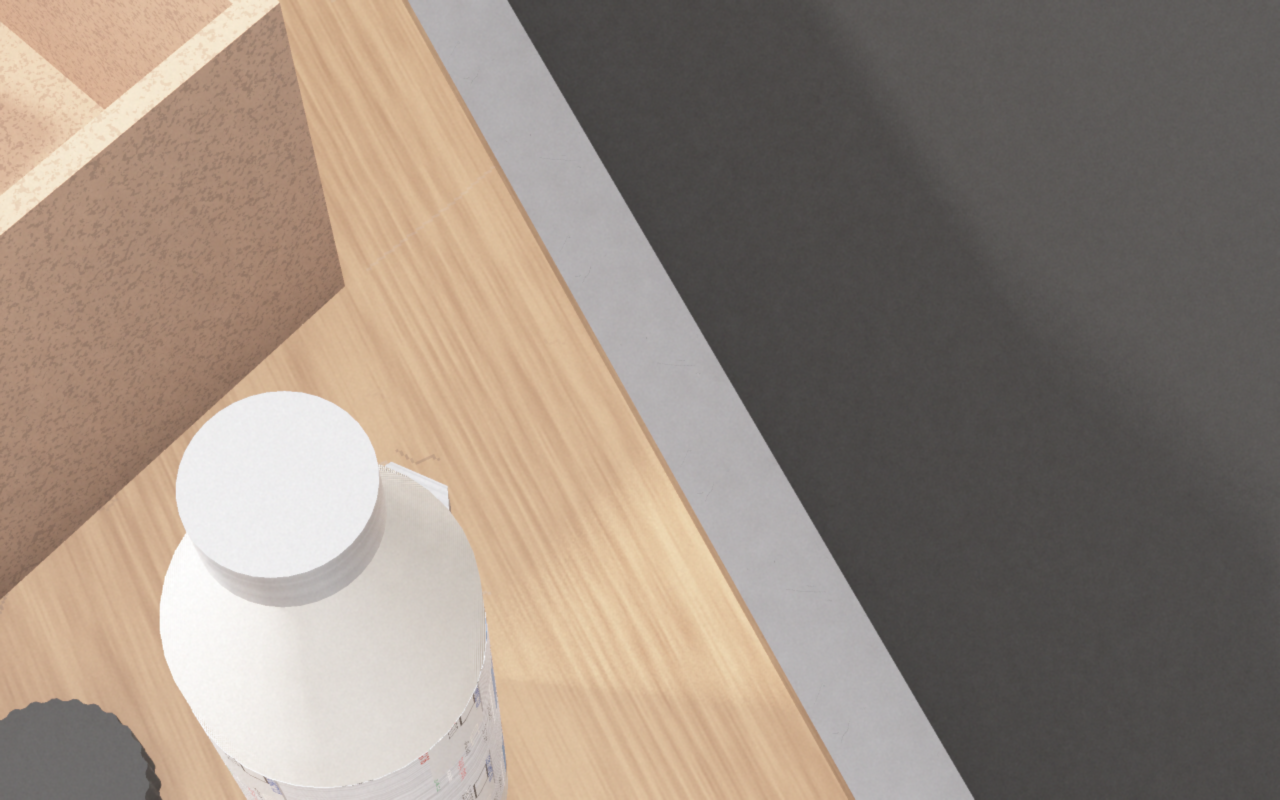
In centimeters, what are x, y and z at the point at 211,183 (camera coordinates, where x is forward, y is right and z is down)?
(43.4, -9.1, -4.6)

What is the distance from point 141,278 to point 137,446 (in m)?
0.06

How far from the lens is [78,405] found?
451mm

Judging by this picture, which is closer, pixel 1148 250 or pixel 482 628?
pixel 482 628

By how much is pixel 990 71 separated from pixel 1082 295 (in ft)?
0.28

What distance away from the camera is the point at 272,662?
32.4 centimetres

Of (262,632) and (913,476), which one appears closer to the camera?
(262,632)

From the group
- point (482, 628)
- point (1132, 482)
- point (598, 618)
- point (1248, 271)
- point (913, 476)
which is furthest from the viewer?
point (913, 476)

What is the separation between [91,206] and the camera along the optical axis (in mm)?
404

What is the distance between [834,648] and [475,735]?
30.83 inches

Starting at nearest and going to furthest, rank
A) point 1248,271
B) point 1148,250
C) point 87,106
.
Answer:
1. point 87,106
2. point 1248,271
3. point 1148,250

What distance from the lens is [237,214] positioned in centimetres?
45.1

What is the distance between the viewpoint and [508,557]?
1.601 feet

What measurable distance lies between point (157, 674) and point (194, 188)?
0.388 ft

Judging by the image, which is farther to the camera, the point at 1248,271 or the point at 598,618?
the point at 1248,271

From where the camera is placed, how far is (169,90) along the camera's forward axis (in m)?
0.40

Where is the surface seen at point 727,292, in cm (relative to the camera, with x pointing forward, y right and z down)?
(114.5, 4.9, -6.0)

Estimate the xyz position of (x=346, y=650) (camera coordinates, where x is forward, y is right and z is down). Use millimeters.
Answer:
(324, -47, 40)

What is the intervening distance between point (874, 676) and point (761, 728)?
2.246ft

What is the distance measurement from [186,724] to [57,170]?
14.2 cm

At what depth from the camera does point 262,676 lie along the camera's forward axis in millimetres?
327

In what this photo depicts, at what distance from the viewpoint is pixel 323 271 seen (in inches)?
19.81

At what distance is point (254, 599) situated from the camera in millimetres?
307
